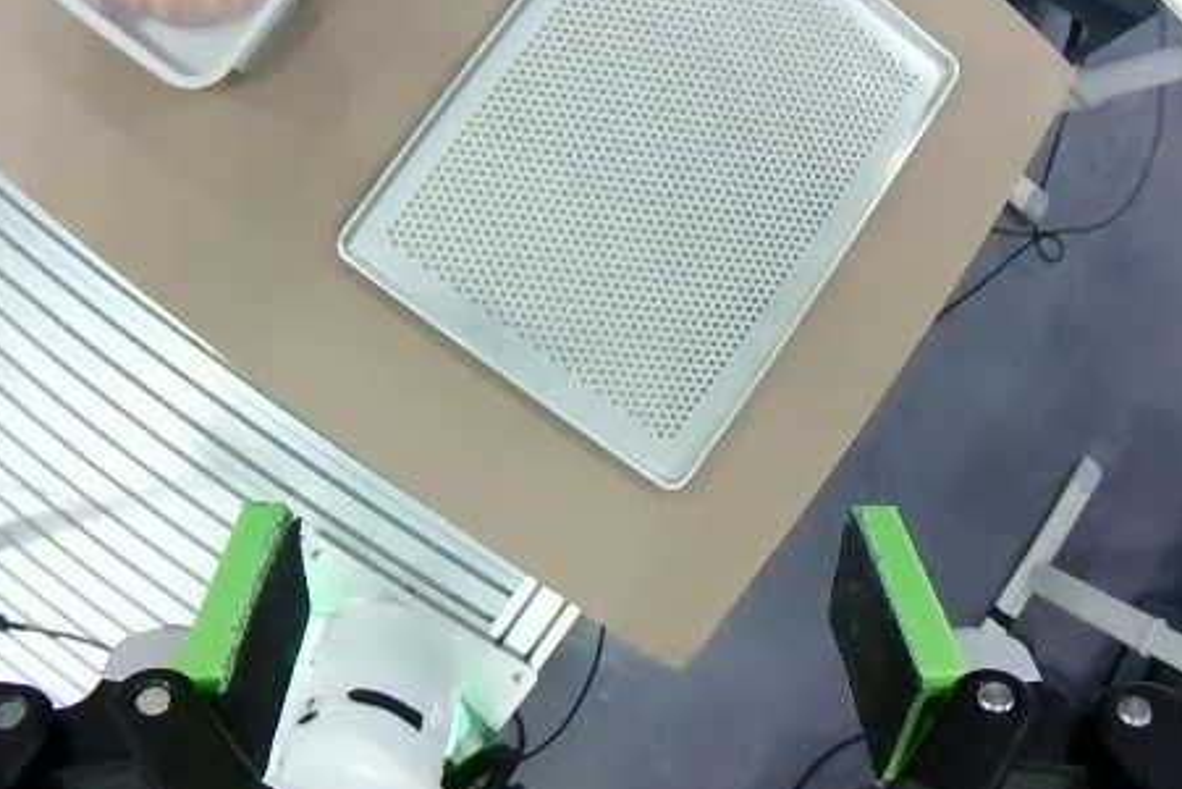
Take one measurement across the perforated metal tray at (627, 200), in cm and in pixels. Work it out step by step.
Physical span ≈ 30.7 cm
Edge pixels: (490, 34), (823, 280)
Span in pixels = sqrt((823 - 490)^2 + (280 - 34)^2) = 414 px
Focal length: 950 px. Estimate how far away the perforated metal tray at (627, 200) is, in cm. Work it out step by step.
Depth = focal length * physical span / span in pixels = 950 * 30.7 / 414 = 70.4 cm
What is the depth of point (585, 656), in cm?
159.8
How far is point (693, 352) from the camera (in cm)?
68.9
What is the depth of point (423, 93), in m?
0.67
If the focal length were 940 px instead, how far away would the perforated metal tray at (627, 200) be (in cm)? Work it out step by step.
Depth = focal length * physical span / span in pixels = 940 * 30.7 / 414 = 69.7 cm
